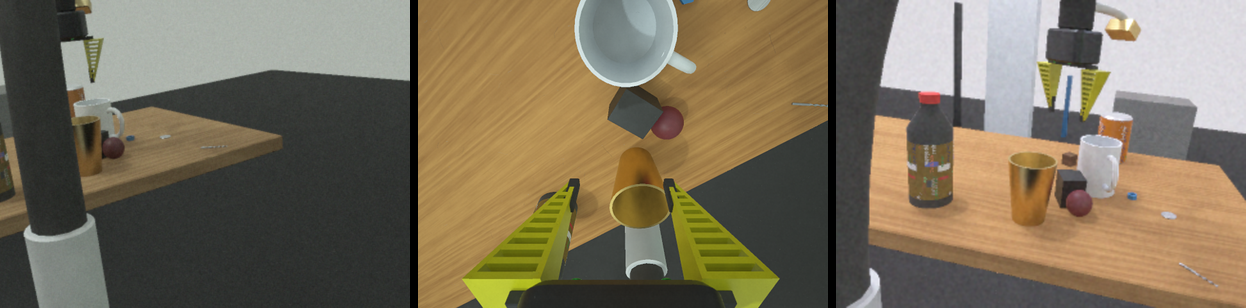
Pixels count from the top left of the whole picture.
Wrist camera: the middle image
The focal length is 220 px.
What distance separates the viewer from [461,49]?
9.87 inches

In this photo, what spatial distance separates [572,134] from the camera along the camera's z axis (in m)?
0.311

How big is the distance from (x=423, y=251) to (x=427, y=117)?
33.4cm

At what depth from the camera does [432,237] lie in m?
0.429

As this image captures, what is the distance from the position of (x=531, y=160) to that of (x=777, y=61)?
35.6 cm

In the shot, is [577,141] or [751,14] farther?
[577,141]

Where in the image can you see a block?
(634, 110)

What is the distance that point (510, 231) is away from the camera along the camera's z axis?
421mm

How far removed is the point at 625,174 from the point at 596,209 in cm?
15.7

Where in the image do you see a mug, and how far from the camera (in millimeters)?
(628, 39), 243 millimeters

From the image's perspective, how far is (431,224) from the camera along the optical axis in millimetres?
409

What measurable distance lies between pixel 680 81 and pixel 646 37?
6.8 cm

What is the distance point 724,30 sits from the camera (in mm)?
243

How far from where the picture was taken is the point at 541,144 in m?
0.319

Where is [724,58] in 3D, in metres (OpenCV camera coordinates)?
(0.122, -0.113, 0.258)

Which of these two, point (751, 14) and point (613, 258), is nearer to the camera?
point (751, 14)

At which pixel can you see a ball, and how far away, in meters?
[668,124], 0.258 meters

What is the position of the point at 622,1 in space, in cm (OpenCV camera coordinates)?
(-0.1, -15.8, 22.5)

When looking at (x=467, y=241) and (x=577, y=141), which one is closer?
(x=577, y=141)

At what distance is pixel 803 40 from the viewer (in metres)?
0.249

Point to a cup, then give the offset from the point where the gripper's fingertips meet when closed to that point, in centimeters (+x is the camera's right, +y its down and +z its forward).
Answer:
(638, 199), offset (2.3, 4.2, 14.1)
